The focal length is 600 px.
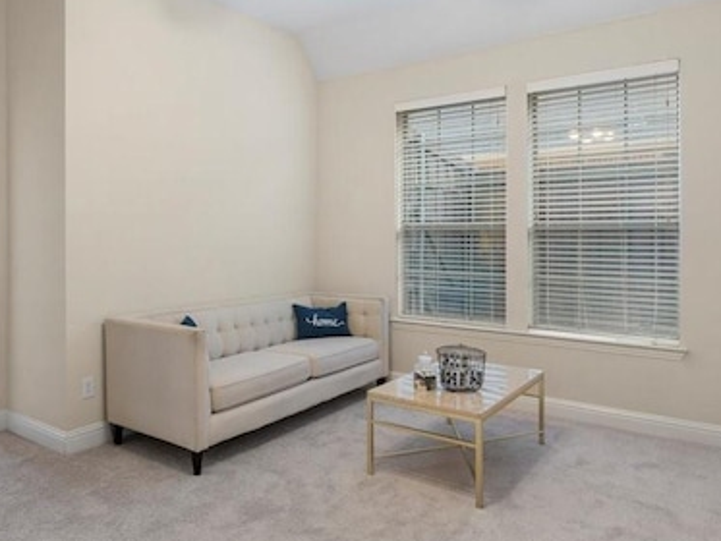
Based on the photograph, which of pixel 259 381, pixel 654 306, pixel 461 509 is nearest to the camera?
pixel 461 509

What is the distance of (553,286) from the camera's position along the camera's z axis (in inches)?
192

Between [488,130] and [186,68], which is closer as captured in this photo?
[186,68]

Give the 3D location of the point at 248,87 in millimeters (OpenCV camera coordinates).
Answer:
(-936, -1513, 4852)

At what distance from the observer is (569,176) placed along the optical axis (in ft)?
15.5

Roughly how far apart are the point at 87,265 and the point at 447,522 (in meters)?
2.49

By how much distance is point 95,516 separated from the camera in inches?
110

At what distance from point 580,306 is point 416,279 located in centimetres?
132

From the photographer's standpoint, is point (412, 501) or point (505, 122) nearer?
point (412, 501)

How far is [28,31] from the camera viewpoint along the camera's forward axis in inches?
141

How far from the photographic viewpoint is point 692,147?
4229 mm

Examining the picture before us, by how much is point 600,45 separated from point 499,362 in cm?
242

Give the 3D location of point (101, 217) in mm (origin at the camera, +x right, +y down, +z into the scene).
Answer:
(-1661, -339, 3661)

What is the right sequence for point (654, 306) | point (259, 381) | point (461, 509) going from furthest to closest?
1. point (654, 306)
2. point (259, 381)
3. point (461, 509)

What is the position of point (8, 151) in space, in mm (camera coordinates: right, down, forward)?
(-2382, -803, 3760)

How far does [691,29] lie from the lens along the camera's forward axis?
165 inches

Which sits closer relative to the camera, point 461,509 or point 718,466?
point 461,509

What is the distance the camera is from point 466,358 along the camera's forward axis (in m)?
3.54

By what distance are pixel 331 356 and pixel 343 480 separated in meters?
1.20

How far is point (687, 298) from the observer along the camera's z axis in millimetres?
4313

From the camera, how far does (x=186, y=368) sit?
332 centimetres

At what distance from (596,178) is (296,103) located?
2.55m

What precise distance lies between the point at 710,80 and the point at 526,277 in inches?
67.9
